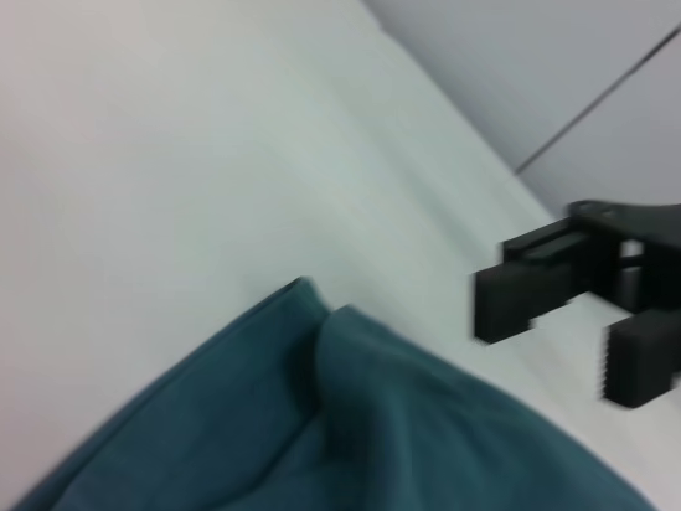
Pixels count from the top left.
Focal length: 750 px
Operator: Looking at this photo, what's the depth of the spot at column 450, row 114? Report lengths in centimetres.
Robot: 73.9
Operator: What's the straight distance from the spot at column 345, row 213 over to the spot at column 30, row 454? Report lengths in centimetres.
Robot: 24.9
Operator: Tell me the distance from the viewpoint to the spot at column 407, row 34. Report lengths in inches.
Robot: 33.0
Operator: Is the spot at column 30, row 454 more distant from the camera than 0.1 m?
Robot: yes
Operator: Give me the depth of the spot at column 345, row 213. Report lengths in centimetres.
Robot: 41.1
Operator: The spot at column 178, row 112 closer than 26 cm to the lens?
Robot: no
